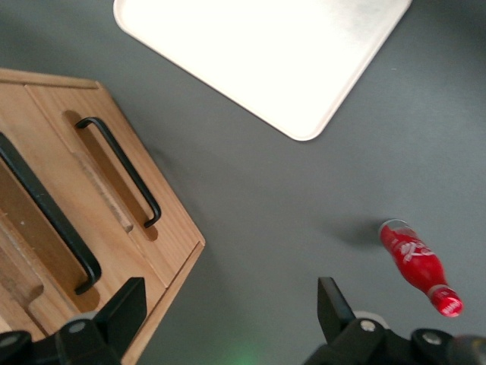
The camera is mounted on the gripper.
| the red bottle at (418, 266) camera range | 37.9 cm. |
| breadth of the red bottle at (418, 266) | 5.1 cm. |
| distance from the cream tray at (258, 53) to the red bottle at (418, 266) | 38.0 cm. |
| the cream tray at (258, 53) depth from viewpoint | 45.5 cm. |
